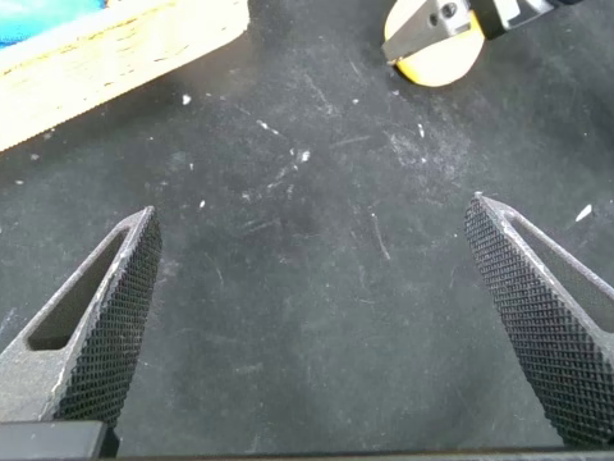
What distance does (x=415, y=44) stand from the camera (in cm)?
27.1

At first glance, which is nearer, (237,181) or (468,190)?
(237,181)

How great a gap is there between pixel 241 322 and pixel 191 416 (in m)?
0.058

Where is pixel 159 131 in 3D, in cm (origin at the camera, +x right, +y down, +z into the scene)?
(-9.8, -6.5, 26.6)

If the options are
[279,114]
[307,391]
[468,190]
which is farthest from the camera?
[468,190]

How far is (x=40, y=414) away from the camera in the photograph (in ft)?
0.211

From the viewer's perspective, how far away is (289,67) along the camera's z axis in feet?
1.007

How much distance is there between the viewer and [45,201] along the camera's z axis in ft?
0.771

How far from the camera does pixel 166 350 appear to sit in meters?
0.229

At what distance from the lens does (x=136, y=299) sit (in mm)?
105

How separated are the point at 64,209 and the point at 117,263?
171 mm

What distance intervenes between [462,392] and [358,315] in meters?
0.082

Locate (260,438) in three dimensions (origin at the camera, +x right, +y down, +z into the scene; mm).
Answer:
(-26, 116, 229)

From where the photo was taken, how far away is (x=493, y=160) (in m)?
0.332

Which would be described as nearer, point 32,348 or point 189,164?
point 32,348

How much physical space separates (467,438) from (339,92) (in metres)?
0.248

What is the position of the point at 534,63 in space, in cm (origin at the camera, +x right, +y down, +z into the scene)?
(20.3, -15.0, 38.1)

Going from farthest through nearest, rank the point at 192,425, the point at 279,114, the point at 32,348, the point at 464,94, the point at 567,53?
the point at 567,53, the point at 464,94, the point at 279,114, the point at 192,425, the point at 32,348

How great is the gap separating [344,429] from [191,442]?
3.44 inches

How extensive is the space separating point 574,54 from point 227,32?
327 millimetres

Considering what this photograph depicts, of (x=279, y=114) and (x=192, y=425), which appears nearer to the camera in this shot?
(x=192, y=425)

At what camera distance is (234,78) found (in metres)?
0.293

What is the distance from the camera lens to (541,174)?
0.342 meters
